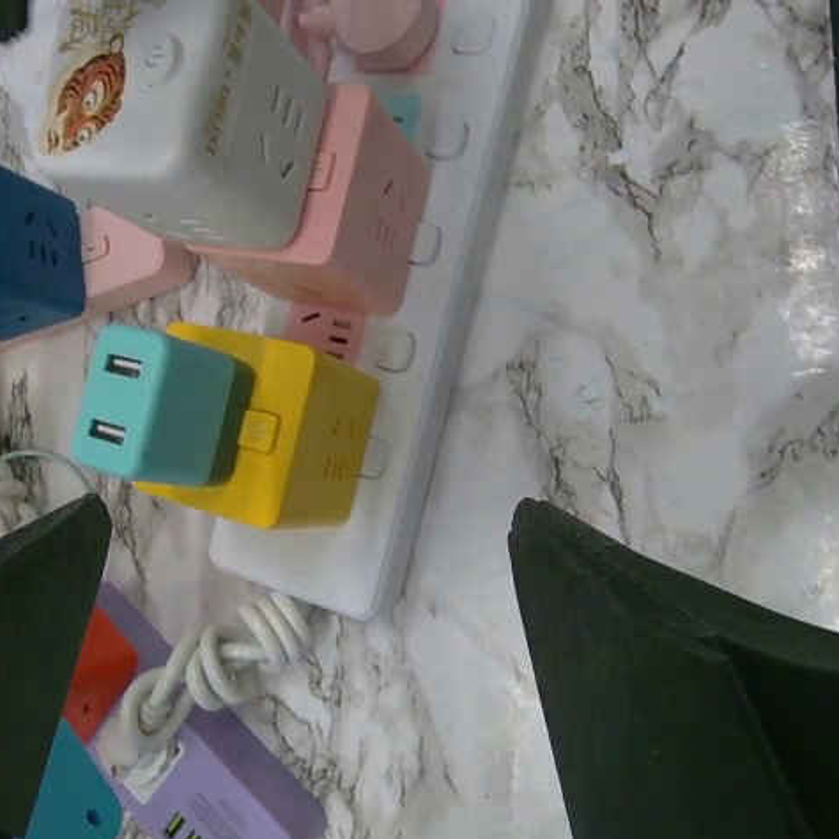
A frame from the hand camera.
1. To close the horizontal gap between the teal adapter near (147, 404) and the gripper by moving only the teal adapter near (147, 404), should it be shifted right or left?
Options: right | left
right
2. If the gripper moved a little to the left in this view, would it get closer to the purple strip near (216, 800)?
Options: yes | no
yes
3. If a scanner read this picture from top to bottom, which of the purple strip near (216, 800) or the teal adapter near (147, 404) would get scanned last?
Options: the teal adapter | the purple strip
the purple strip
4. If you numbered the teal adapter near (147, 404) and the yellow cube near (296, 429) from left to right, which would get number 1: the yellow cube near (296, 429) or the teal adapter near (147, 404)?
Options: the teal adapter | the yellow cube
the teal adapter
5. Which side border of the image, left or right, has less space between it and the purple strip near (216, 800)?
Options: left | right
left
